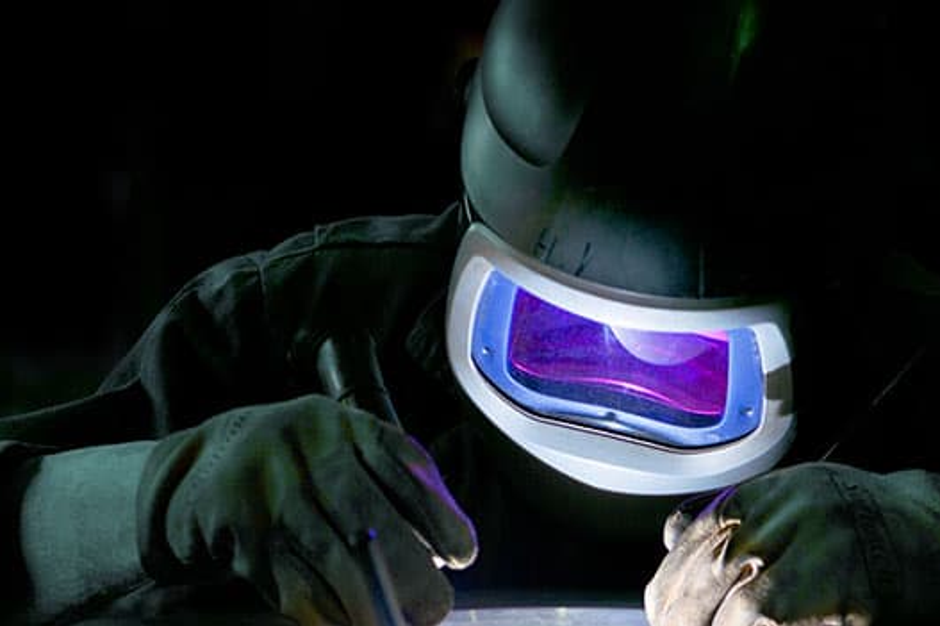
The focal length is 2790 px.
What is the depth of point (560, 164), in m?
1.275
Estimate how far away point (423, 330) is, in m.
1.449
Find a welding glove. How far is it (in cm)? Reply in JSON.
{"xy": [898, 576], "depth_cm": 127.9}
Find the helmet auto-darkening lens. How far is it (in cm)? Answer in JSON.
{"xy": [619, 364], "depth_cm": 137.6}
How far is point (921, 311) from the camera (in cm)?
151.6
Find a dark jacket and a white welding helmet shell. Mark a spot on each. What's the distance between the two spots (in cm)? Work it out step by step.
Dark jacket: at (525, 519), depth ≈ 148.3 cm
White welding helmet shell: at (619, 375), depth ≈ 137.3 cm
Offset across the image ≈ 8.6 cm
Depth offset = 148.3 − 137.3 = 11.0 cm
Distance = √(offset across the image² + depth offset²) = √(8.6² + 11.0²) = 14.0 cm
